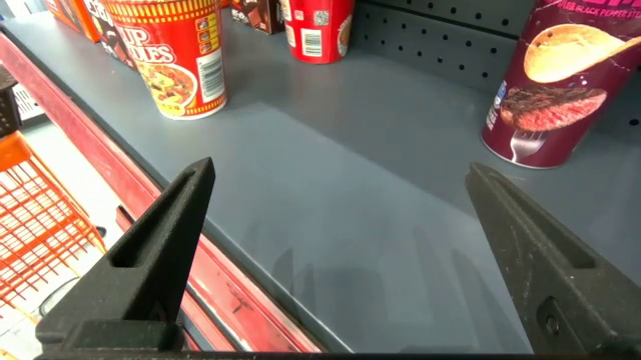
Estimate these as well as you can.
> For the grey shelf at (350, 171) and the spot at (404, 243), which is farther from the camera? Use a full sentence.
In terms of distance to the camera, between the grey shelf at (350, 171) and the spot at (404, 243) the larger belongs to the grey shelf at (350, 171).
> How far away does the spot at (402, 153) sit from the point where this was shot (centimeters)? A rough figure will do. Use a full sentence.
In this image, the depth of the spot at (402, 153) is roughly 23 cm.
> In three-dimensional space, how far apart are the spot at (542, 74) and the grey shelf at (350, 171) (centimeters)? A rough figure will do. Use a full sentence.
The grey shelf at (350, 171) lies at a distance from the spot at (542, 74) of about 13 cm.
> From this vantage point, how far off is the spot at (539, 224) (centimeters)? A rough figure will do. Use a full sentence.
The spot at (539, 224) appears at a camera distance of 9 cm.
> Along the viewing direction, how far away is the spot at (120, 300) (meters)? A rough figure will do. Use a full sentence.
The spot at (120, 300) lies at roughly 0.07 m from the camera.
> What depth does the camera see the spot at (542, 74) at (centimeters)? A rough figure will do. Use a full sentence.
The distance between the lens and the spot at (542, 74) is 20 cm.
